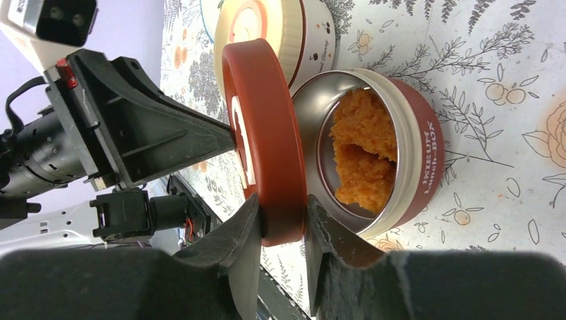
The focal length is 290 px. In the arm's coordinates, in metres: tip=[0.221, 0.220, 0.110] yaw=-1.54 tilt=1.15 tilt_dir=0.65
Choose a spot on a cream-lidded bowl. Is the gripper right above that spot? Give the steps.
Cream-lidded bowl: pixel (317, 97)
Going straight down, the gripper lands at: (351, 190)
Offset right in the picture ≈ -0.041 m
Offset up in the picture ≈ 0.065 m
Picture right, in the arm's axes = (cos(yaw), sin(yaw)) = (cos(-1.54), sin(-1.54)) = (0.031, -1.000)
Picture up, in the arm's axes = (-sin(yaw), cos(yaw)) = (1.000, 0.031)
Move = offset right · picture right + offset up · picture up = -0.041 · (0.031, -1.000) + 0.065 · (1.000, 0.031) = (0.064, 0.043) m
Target = tip + move = (0.221, 0.220) + (0.064, 0.043) = (0.285, 0.263) m
Distance to move = √(0.064² + 0.043²) = 0.077 m
Lined up (within 0.02 m)? 0.077 ≥ 0.02, so no
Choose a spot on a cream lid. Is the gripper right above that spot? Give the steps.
Cream lid: pixel (252, 19)
Going straight down, the gripper lands at: (351, 190)
Offset right in the picture ≈ -0.091 m
Offset up in the picture ≈ 0.134 m
Picture right, in the arm's axes = (cos(yaw), sin(yaw)) = (cos(-1.54), sin(-1.54)) = (0.031, -1.000)
Picture up, in the arm's axes = (-sin(yaw), cos(yaw)) = (1.000, 0.031)
Move = offset right · picture right + offset up · picture up = -0.091 · (0.031, -1.000) + 0.134 · (1.000, 0.031) = (0.131, 0.095) m
Target = tip + move = (0.221, 0.220) + (0.131, 0.095) = (0.352, 0.315) m
Distance to move = √(0.131² + 0.095²) = 0.162 m
Lined up (within 0.02 m)? 0.162 ≥ 0.02, so no
